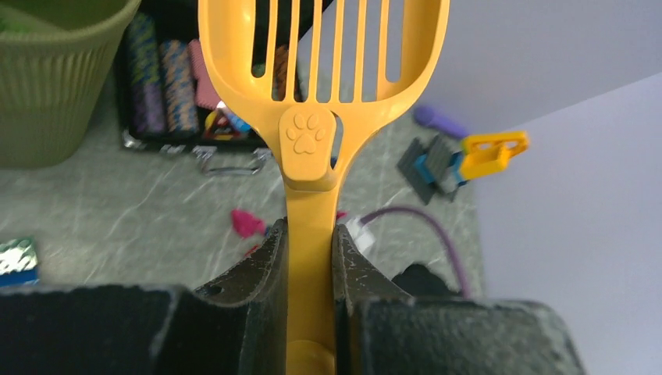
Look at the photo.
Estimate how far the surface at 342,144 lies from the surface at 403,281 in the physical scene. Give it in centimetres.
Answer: 21.2 centimetres
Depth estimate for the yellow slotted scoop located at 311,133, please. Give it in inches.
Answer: 4.5 inches
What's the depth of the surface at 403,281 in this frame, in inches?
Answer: 12.0 inches
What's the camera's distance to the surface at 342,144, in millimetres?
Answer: 130 millimetres
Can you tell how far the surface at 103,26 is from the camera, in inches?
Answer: 7.8 inches
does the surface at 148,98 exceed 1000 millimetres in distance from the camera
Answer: No
